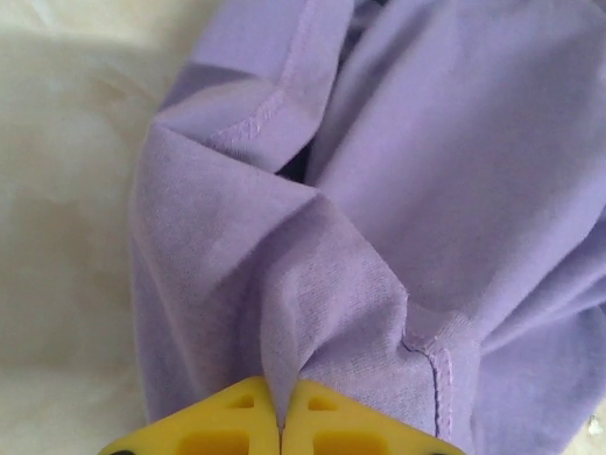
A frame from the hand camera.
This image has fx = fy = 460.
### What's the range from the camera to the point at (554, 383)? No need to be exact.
23 cm

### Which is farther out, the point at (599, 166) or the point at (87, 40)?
the point at (599, 166)

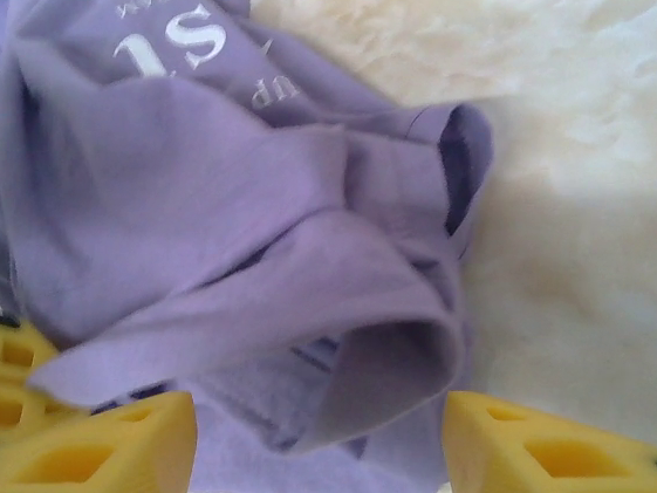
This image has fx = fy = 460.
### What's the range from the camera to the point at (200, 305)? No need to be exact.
13 cm

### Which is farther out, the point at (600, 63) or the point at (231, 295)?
the point at (600, 63)

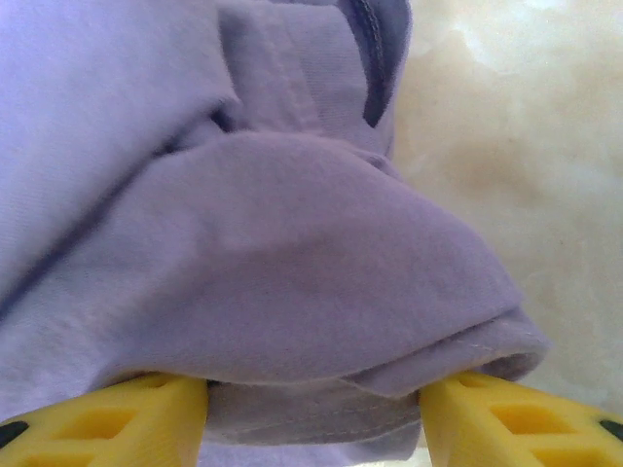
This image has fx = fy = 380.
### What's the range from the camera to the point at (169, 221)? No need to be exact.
7 cm

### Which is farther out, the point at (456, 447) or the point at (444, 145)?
the point at (444, 145)

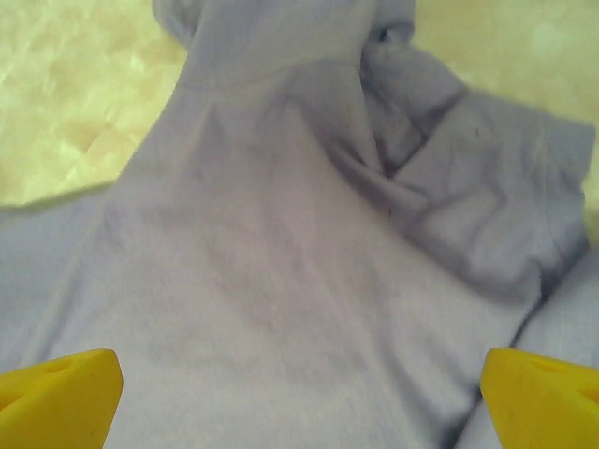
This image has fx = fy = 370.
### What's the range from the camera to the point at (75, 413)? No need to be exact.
8 cm

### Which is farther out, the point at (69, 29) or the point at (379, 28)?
the point at (69, 29)

